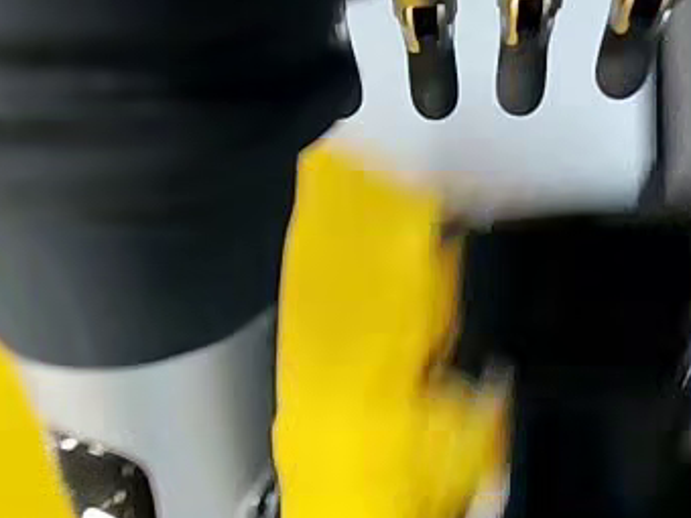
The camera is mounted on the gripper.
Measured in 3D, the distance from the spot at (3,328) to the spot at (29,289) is 0.8 centimeters.
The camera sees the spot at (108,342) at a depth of 6.8 centimeters.
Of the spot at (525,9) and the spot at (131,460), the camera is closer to the spot at (131,460).
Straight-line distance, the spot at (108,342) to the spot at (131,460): 1.8 centimeters.
